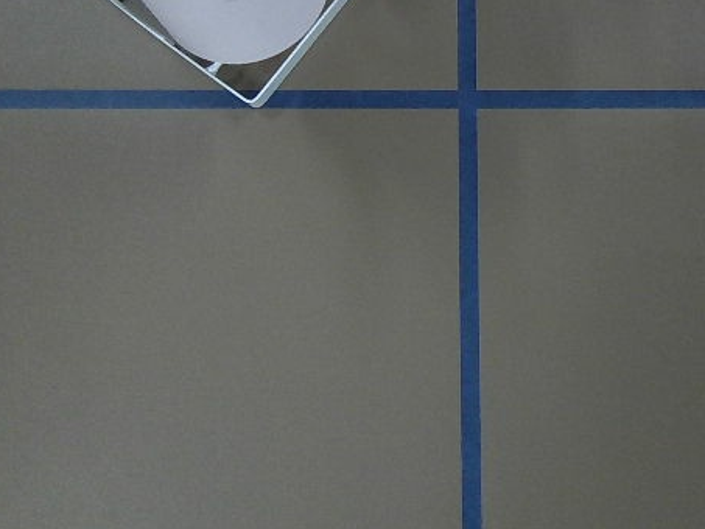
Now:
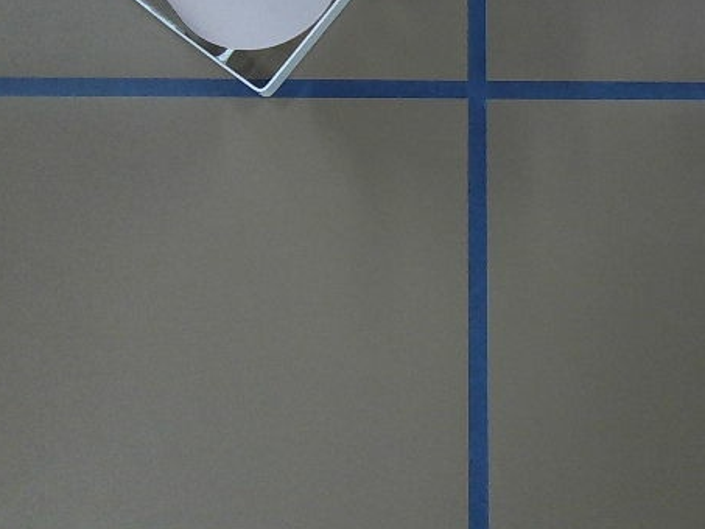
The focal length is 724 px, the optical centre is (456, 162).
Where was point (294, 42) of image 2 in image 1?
[283, 55]
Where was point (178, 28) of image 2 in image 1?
[166, 40]
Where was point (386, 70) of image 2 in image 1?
[376, 80]
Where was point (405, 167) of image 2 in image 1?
[396, 177]
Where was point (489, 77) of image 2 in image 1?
[479, 86]
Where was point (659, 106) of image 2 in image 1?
[649, 114]
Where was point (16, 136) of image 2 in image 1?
[5, 149]
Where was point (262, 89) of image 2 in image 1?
[251, 100]
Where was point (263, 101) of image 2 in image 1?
[253, 113]
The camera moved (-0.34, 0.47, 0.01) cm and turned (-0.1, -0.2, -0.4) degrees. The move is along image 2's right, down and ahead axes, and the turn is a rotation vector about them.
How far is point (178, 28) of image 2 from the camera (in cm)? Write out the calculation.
In image 1: (166, 40)
Lens distortion: small
Corrected for the turn = (166, 40) rotated by (0.1, 0.2, 0.4) degrees = (170, 37)
Shift in y = 37 - 28 = 9 px, too small to triangulate
Depth by eye ≈ 38.3 cm
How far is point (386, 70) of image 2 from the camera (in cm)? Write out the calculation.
In image 1: (376, 80)
Lens distortion: small
Corrected for the turn = (376, 80) rotated by (0.1, 0.2, 0.4) degrees = (379, 78)
Shift in y = 78 - 70 = 8 px, too small to triangulate
Depth by eye ≈ 38.8 cm
